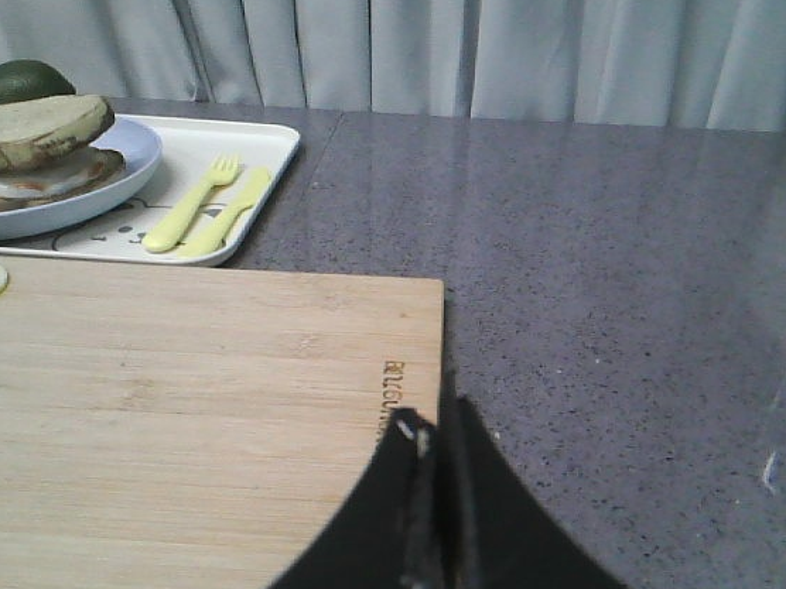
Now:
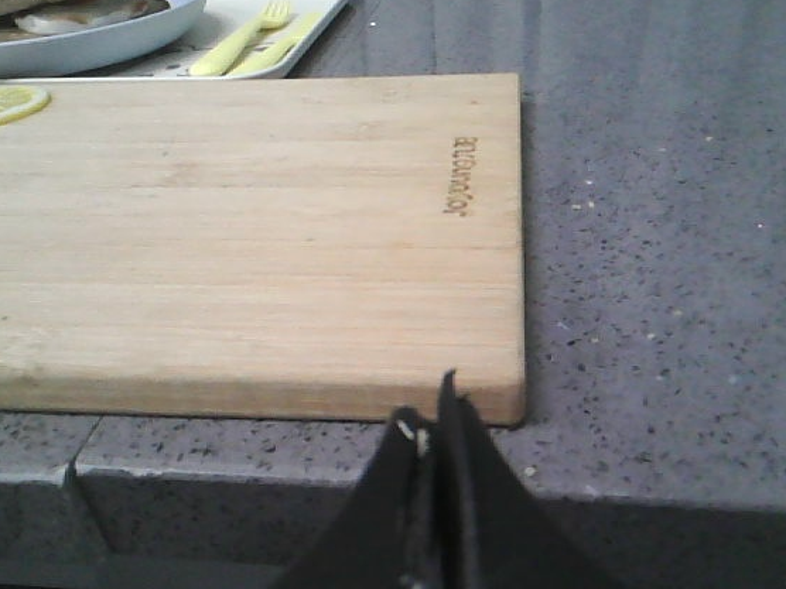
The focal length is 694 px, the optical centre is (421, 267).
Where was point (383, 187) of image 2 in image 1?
[322, 422]
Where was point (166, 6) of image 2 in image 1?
[120, 164]
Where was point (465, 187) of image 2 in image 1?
hidden
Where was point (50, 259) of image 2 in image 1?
[19, 501]
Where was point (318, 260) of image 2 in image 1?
[263, 514]
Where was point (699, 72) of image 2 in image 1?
[595, 277]
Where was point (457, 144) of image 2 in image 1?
[387, 370]
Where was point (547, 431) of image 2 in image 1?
out of view
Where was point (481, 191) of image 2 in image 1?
hidden
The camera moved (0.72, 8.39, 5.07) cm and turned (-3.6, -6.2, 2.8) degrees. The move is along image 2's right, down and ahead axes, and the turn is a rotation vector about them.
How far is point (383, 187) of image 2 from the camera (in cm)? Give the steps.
Match in image 1: (322, 422)
Lens distortion: small
Without the rotation = (322, 422) rotated by (3.6, 6.2, -2.8) degrees = (405, 378)
Parallax in y = 378 - 187 = 191 px
Pixels from centre = 378 - 267 = 111 px
Depth = (focal length × move down - pixels from centre × move ahead) / parallax = (694 × 8.39 - 111 × 5.07) / 191 = (5822.66 - 562.77) / 191 = 5259.89 / 191 = 27.5 cm
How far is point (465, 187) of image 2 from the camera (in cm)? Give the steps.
Match in image 1: hidden, so can't triangulate
Estimated depth ≈ 27.0 cm
